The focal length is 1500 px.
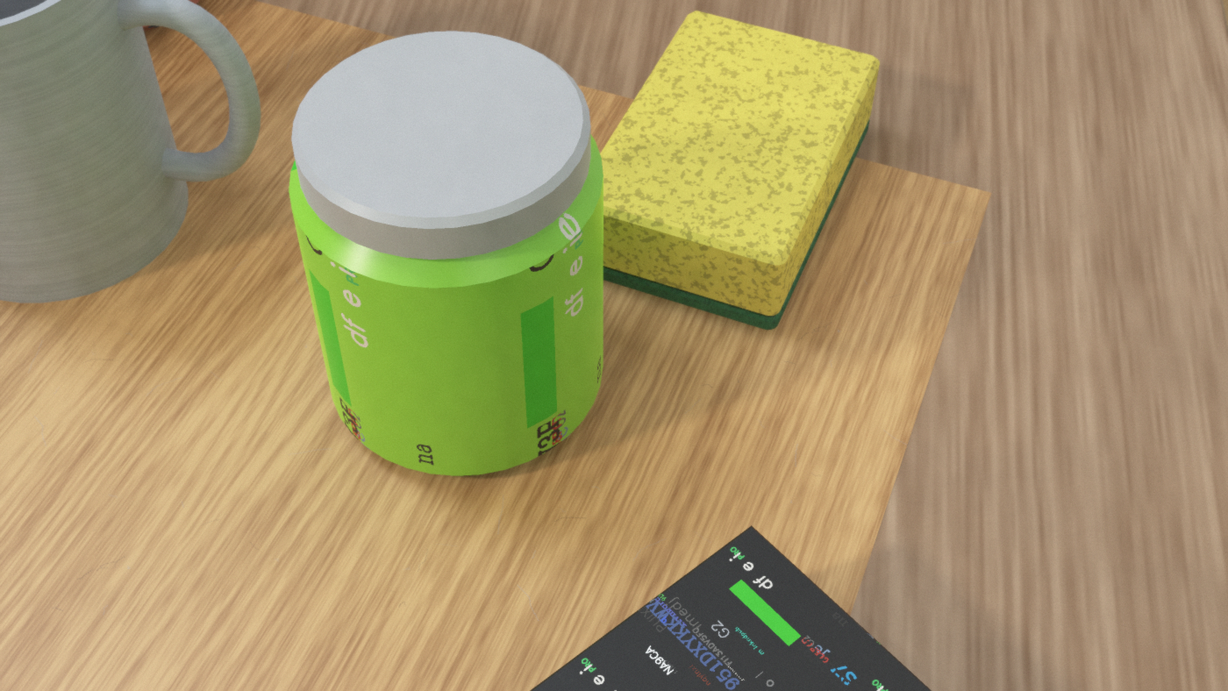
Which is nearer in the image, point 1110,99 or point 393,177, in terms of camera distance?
point 393,177

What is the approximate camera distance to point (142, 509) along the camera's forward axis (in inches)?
17.66

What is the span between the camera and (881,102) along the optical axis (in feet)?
1.887

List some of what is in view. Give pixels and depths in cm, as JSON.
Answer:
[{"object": "jar", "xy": [453, 248], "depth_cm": 38.2}, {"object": "sponge", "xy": [731, 166], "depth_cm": 50.0}]

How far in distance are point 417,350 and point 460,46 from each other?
0.087 meters

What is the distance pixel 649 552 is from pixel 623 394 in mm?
60

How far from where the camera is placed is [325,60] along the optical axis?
1.932 ft

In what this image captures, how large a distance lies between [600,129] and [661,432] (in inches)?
5.71

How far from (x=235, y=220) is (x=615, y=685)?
0.244 m

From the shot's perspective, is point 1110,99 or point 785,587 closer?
point 785,587

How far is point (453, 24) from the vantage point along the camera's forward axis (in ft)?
1.983

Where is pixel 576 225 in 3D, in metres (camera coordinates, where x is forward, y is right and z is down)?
(0.401, -0.010, -0.032)

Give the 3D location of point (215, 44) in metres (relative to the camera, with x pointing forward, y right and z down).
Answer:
(0.463, -0.123, -0.093)

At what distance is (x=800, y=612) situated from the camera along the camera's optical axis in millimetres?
384

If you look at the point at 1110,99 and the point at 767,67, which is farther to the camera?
the point at 1110,99

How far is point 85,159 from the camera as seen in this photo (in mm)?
470

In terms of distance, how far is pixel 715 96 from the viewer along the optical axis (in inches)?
20.61

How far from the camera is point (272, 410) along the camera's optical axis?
0.473 meters
